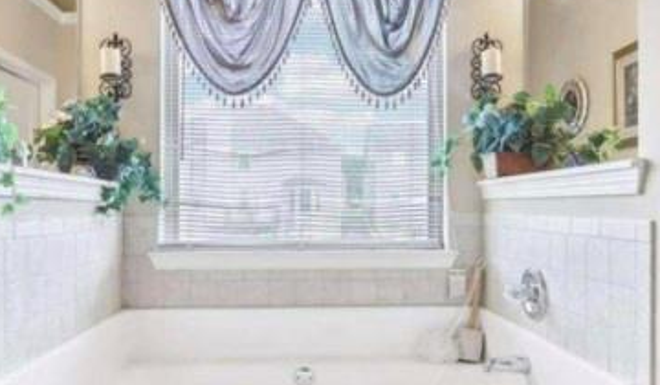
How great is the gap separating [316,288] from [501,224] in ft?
2.49

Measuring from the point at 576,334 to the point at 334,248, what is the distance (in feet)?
3.54

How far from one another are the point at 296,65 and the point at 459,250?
1.00 meters

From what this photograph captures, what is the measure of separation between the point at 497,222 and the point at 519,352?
0.54 m

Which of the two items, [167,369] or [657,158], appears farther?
[167,369]

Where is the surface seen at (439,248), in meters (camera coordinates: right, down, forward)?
(0.43, 0.23, 2.82)

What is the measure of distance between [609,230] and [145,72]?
72.2 inches

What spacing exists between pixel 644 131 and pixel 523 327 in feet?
3.09

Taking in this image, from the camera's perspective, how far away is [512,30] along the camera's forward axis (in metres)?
2.86

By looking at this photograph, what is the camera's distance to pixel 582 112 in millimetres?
2811

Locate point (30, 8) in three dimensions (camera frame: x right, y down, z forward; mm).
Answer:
(-1218, -750, 2603)

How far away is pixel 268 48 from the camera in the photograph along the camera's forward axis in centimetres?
267

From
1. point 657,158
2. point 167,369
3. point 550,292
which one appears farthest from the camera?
point 167,369

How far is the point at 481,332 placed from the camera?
2653mm

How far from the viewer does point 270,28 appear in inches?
105

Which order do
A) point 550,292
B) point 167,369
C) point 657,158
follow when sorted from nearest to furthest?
point 657,158 → point 550,292 → point 167,369

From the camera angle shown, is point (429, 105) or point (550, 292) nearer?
point (550, 292)

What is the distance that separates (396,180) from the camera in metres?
2.81

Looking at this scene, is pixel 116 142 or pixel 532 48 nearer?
pixel 116 142

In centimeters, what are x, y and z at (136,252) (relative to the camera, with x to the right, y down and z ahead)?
(-79, 24, 268)

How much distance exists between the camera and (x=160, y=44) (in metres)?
2.70

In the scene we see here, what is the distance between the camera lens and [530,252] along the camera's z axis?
2.26 m

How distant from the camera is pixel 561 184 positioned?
6.46 feet
